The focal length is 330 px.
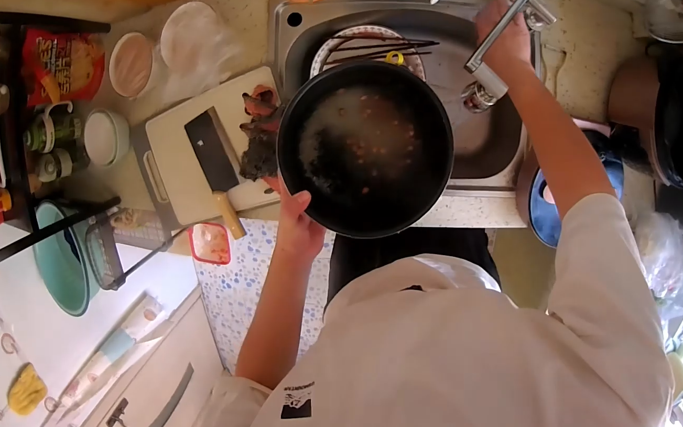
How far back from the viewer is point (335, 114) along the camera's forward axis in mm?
514

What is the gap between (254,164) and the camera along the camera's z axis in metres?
0.606

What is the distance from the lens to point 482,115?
73.1cm

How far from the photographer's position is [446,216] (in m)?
0.658

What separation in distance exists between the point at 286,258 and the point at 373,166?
0.210 m

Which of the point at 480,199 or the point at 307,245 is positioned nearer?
the point at 307,245

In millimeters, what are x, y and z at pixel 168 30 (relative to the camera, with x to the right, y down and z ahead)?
(-352, -351, 501)

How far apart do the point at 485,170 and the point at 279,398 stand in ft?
2.435

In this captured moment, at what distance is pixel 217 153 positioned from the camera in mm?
663

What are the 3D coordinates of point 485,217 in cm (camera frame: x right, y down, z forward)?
(31.0, 1.5, 65.2)

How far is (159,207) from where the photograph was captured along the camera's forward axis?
2.440 ft

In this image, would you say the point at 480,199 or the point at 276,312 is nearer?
the point at 276,312

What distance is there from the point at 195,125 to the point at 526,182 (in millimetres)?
738

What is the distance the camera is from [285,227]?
433 mm

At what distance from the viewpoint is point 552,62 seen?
1.666 feet

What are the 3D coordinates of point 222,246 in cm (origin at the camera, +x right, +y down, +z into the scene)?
(-61.4, 17.7, 158.9)

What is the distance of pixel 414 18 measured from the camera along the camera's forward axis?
1.296m

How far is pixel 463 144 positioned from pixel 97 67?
3.438 feet

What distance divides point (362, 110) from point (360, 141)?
53 mm

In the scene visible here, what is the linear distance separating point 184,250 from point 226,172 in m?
0.992
